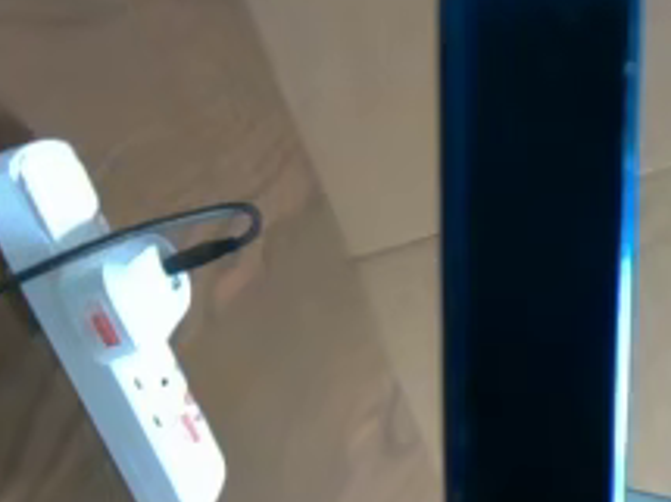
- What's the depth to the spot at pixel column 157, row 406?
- Estimated at 547mm.
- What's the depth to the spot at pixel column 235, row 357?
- Estimated at 702mm.
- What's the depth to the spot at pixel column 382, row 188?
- Estimated at 939mm.
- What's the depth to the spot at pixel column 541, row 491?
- Estimated at 57mm.
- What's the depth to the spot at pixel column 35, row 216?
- Estimated at 508mm.
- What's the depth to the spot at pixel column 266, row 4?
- Estimated at 916mm.
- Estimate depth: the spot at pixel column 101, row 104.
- The depth is 642mm.
